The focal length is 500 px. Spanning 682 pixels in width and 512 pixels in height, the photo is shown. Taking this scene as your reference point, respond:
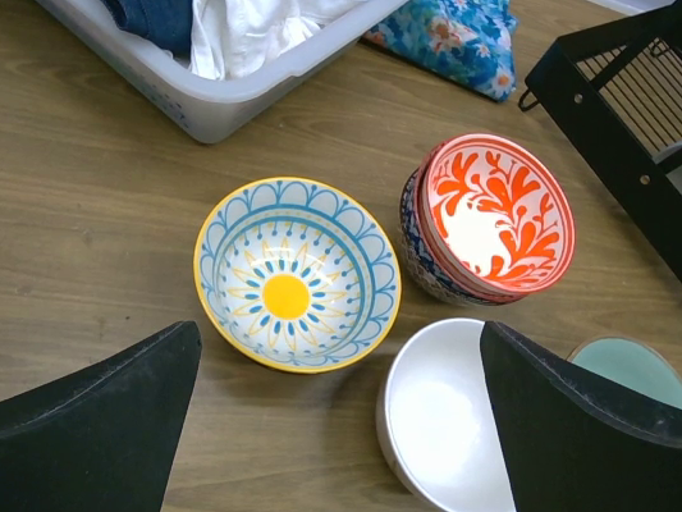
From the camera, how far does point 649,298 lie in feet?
1.486

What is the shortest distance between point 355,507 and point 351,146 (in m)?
0.277

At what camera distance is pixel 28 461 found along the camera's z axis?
0.249ft

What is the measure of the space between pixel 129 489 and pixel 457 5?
508 mm

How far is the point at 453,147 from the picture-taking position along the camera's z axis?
335 millimetres

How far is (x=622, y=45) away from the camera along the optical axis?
54.6 cm

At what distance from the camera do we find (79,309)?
0.312 m

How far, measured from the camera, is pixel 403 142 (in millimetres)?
446

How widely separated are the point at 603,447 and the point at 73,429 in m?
0.088

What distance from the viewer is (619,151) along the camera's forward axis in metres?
0.443

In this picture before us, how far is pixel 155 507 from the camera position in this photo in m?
0.120

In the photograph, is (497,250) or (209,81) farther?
(497,250)

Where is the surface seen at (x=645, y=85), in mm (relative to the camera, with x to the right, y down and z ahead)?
(373, -209, 600)

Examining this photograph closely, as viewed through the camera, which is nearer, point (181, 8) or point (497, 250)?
point (181, 8)

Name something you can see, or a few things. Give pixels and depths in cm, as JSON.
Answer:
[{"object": "tabletop", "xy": [76, 293], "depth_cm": 31.5}, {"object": "basket", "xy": [141, 67], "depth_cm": 29.0}]

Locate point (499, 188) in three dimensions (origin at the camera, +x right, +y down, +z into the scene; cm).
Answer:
(11.8, -5.0, 36.9)

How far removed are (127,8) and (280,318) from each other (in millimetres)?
189

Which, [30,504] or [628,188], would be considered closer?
[30,504]
